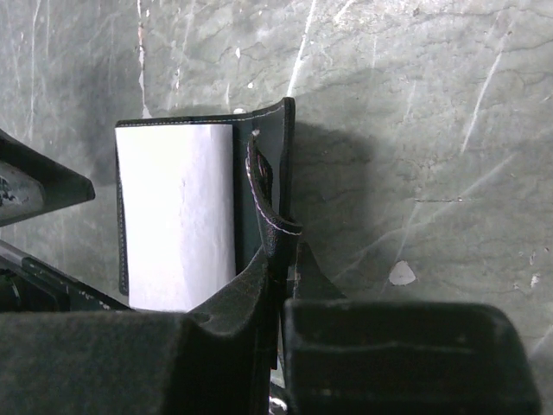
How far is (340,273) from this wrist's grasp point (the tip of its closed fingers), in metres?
0.025

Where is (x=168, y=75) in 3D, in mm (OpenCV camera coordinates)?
(-61, -75, 217)

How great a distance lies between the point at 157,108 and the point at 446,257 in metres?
0.182

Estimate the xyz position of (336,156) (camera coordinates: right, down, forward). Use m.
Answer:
(0.025, -0.021, 0.151)

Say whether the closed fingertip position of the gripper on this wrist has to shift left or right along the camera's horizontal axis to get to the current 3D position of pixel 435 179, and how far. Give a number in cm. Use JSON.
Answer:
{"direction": "right", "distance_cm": 5.0}

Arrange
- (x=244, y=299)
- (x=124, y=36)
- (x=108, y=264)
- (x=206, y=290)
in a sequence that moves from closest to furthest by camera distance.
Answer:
1. (x=244, y=299)
2. (x=206, y=290)
3. (x=124, y=36)
4. (x=108, y=264)

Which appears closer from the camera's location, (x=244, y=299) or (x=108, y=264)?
(x=244, y=299)

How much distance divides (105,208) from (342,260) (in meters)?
0.204

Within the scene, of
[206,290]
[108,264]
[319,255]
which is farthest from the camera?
[108,264]

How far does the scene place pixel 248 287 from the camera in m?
0.099

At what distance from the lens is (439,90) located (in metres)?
0.122

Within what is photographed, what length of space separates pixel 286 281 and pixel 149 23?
19.2 centimetres

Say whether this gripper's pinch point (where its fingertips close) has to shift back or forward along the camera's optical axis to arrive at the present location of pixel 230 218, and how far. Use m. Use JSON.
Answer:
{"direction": "forward", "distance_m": 0.028}

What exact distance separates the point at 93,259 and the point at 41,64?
0.173 m

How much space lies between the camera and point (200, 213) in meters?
0.180

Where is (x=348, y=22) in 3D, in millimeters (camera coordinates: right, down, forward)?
(28, -71, 141)

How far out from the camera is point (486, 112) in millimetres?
113

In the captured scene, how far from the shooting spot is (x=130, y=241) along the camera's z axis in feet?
0.653

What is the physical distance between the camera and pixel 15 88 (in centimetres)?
37.8

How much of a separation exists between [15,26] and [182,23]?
0.820 ft

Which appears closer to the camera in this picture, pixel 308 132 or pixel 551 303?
pixel 551 303

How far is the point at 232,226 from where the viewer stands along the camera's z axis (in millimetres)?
178

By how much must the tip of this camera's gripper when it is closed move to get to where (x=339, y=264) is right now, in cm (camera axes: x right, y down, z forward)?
(2.1, 0.6, 0.8)

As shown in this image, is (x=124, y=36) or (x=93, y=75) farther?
(x=93, y=75)

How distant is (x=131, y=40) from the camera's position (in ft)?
0.781

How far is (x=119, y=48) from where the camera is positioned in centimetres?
24.8
